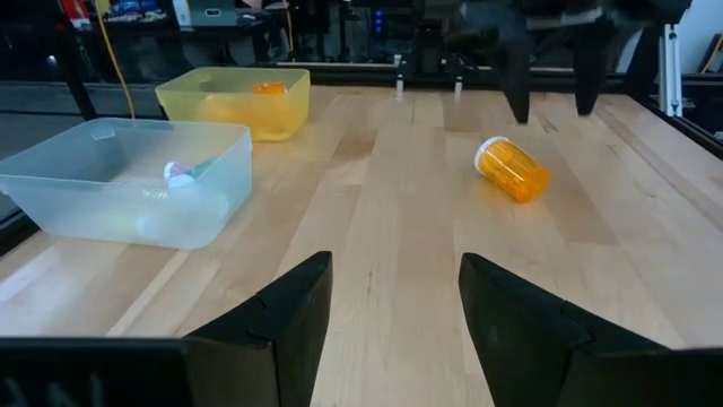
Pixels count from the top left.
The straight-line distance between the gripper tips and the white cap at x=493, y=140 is 319 mm.
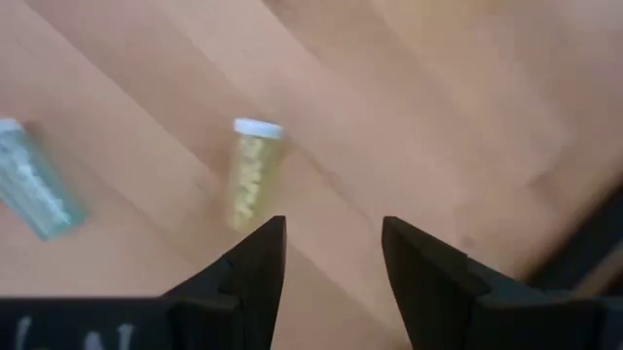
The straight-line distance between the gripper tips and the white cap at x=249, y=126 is 103 mm.
